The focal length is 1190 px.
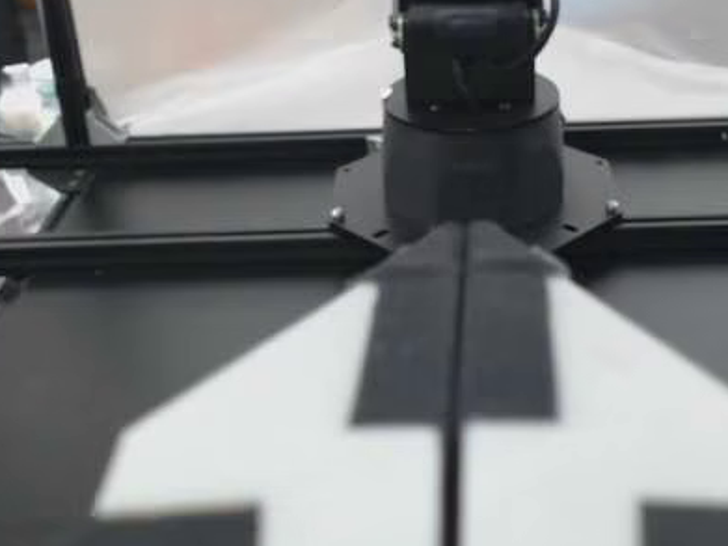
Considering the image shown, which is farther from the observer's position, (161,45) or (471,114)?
(161,45)

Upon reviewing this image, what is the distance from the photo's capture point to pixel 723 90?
1006 millimetres

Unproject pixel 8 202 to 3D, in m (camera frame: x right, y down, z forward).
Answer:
(-0.286, -0.057, 0.977)

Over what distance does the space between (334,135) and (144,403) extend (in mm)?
368

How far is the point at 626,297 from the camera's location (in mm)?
753

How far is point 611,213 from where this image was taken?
2.601 feet

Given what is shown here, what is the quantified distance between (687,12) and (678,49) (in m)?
0.036

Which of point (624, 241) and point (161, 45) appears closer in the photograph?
point (624, 241)

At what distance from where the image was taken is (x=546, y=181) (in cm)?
78.0

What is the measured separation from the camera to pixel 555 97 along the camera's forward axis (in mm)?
767

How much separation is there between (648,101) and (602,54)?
0.238 ft

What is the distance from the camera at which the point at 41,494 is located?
0.613 meters

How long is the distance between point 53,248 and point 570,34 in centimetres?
51.2

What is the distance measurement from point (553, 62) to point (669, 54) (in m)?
0.102

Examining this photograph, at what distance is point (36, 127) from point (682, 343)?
2.146ft

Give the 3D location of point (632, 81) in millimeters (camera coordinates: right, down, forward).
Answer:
(234, -168, 1023)

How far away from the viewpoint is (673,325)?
28.34 inches

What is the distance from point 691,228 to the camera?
80.2 cm

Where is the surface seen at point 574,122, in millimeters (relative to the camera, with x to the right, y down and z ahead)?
(174, -125, 974)

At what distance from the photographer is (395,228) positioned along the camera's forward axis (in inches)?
31.23

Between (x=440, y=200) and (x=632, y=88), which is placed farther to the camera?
(x=632, y=88)
